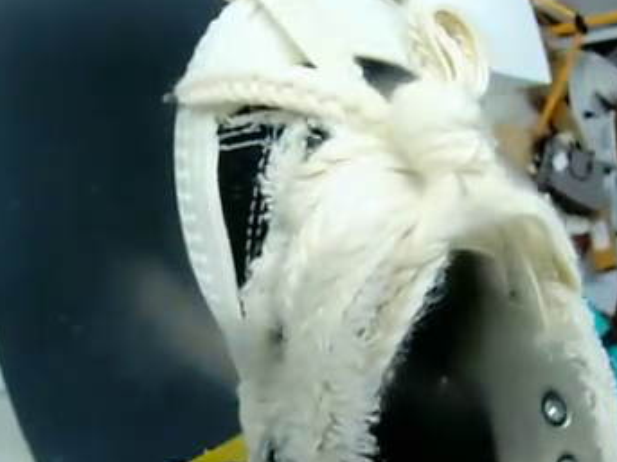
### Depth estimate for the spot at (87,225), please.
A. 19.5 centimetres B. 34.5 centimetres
B

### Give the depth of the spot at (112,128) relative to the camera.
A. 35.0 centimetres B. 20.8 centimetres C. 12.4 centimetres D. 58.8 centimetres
A

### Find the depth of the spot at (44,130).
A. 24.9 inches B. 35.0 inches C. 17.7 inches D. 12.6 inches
D

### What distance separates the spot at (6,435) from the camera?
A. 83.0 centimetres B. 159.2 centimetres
A

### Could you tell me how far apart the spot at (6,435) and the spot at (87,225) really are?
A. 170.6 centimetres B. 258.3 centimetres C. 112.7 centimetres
C

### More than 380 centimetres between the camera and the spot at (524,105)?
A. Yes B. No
B

